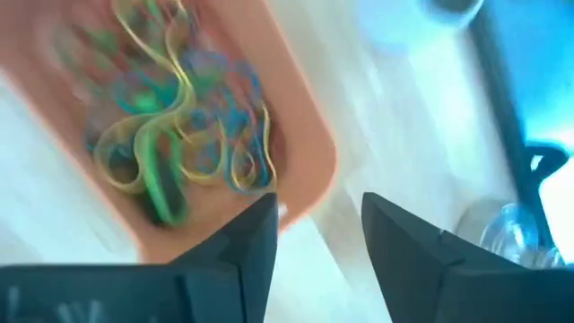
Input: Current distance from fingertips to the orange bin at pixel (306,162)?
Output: 108 millimetres.
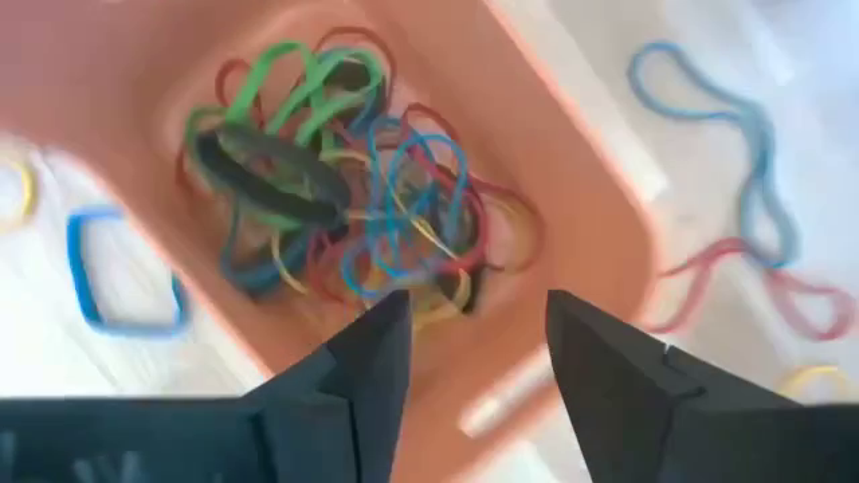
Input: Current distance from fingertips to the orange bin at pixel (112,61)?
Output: 162 millimetres.
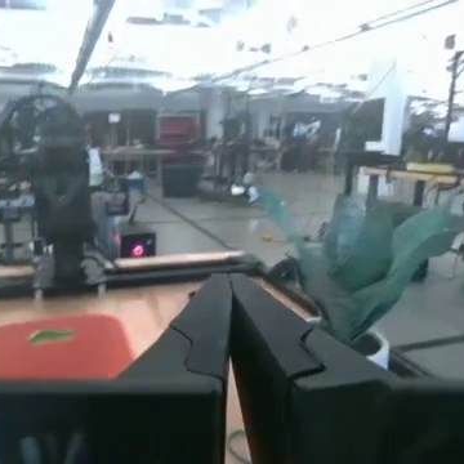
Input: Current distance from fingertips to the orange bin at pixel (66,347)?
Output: 390 millimetres.
